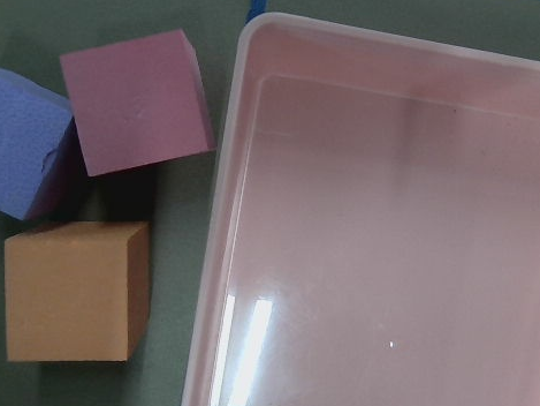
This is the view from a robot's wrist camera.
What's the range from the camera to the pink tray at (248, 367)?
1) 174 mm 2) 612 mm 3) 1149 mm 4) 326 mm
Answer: 4) 326 mm
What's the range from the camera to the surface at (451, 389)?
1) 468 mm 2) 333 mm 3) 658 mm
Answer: 2) 333 mm
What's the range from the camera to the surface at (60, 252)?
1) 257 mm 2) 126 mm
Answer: 1) 257 mm
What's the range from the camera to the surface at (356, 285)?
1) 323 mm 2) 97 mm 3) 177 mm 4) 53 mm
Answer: 1) 323 mm
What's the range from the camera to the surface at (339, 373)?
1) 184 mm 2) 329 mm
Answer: 2) 329 mm
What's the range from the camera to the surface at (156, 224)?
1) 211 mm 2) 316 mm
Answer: 2) 316 mm
